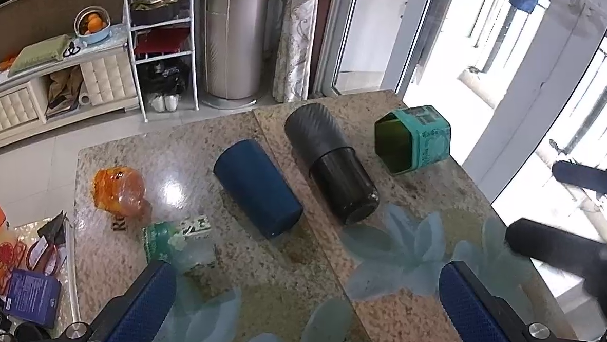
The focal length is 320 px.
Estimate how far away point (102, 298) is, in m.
0.301
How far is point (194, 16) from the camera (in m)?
1.389
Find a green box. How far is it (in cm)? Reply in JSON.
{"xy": [411, 138], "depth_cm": 44.5}
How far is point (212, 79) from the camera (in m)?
1.651
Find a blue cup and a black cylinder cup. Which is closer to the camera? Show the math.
Blue cup: pixel (243, 168), depth ≈ 38.6 cm
Black cylinder cup: pixel (314, 133), depth ≈ 44.2 cm
Compare the depths: 38.6 < 44.2
Answer: blue cup
